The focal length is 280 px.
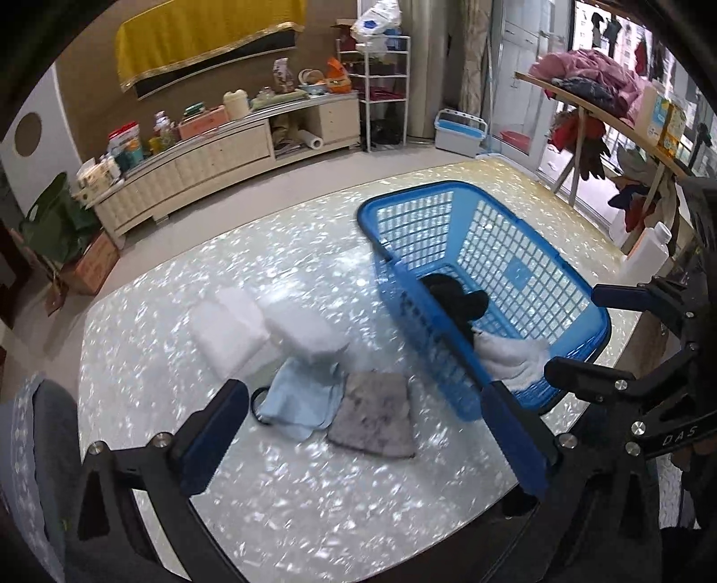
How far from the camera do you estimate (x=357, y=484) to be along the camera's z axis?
235 mm

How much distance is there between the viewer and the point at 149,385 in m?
0.290

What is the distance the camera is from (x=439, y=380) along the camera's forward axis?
28.1cm

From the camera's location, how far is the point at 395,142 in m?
1.693

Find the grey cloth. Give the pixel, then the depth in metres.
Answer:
[374, 419], 0.267 metres

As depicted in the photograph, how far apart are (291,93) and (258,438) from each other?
1657 millimetres

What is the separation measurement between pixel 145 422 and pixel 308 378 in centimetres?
25.1

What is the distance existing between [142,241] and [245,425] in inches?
60.75

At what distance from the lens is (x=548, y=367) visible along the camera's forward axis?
0.128m

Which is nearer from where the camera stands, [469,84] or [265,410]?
[265,410]

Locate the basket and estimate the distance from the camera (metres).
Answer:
(453, 191), 0.323 metres

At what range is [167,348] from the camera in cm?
32.8

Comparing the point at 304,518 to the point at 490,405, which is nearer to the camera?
the point at 490,405

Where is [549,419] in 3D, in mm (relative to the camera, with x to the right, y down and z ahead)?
(230, 146, 256)

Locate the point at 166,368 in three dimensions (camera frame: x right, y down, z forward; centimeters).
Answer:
(-27.9, 9.8, 30.9)

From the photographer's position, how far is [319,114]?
135.7 centimetres

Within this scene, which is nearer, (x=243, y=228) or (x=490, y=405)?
(x=490, y=405)

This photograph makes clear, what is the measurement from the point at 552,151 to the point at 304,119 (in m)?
2.318

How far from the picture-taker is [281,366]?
11.93 inches
